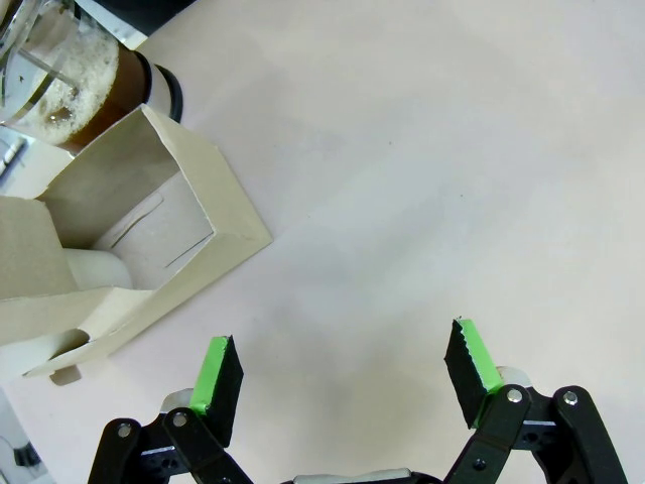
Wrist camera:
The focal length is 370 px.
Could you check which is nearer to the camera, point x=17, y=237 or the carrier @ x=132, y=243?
point x=17, y=237
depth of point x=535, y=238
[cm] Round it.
22 cm
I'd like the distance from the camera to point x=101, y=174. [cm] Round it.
20 cm
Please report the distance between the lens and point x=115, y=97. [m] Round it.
0.19 m
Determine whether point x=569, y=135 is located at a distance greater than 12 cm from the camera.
yep
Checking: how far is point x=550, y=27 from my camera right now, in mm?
226 mm
